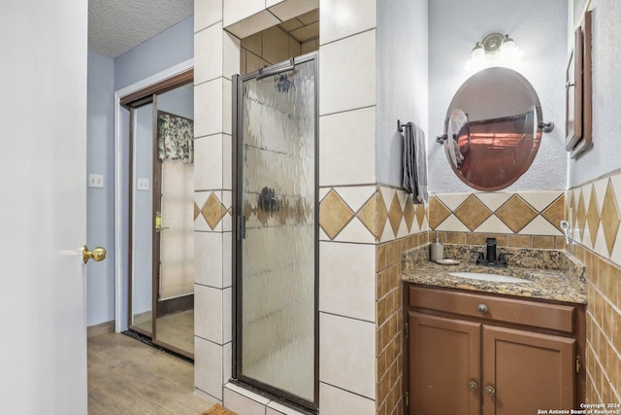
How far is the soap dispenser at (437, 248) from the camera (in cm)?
202.1
